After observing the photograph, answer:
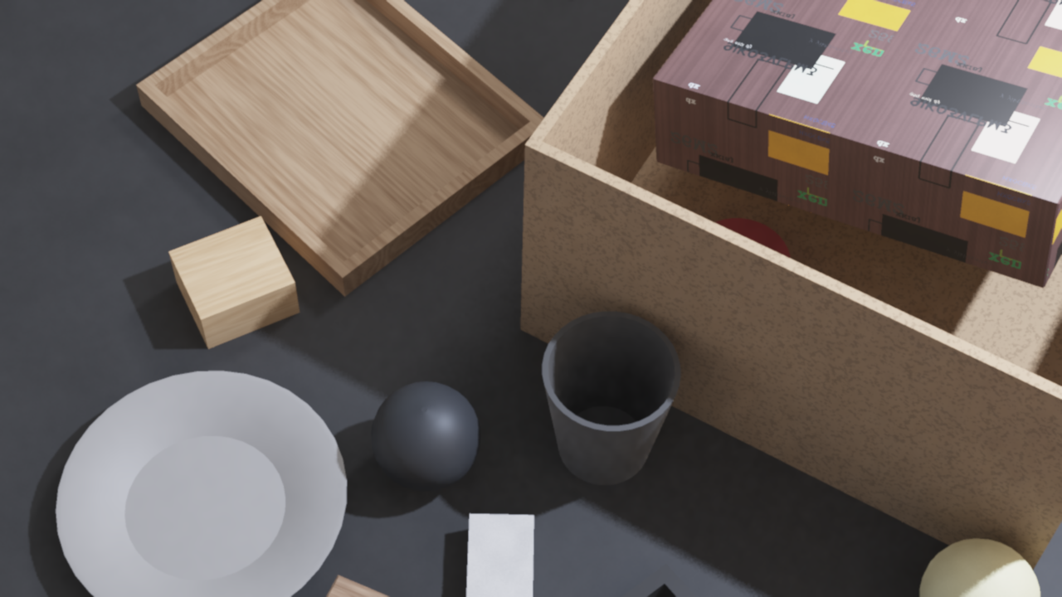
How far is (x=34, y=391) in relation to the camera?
1.024 metres

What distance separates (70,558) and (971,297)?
1.668 feet

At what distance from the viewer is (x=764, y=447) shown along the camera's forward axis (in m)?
1.008

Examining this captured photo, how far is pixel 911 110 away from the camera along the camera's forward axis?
0.930m

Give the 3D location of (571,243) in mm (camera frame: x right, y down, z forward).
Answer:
(20, -28, 953)

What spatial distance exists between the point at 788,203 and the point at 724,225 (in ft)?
0.302

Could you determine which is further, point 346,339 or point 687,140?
point 346,339

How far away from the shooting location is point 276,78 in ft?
3.733

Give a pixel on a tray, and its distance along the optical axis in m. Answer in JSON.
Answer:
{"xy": [342, 125], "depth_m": 1.120}

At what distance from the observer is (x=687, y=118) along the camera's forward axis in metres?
0.969

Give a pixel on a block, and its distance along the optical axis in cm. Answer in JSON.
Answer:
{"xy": [235, 282], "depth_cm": 102.7}

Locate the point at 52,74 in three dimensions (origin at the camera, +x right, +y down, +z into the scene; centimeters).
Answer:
(-28.8, -13.5, 114.0)

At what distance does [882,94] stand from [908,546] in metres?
0.235

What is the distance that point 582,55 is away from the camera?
3.790 ft

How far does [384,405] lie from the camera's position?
97.1cm

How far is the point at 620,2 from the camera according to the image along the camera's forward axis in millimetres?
1179

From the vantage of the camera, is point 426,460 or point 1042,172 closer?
point 1042,172

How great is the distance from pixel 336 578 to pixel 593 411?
17.0 centimetres

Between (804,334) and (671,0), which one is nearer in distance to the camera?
(804,334)
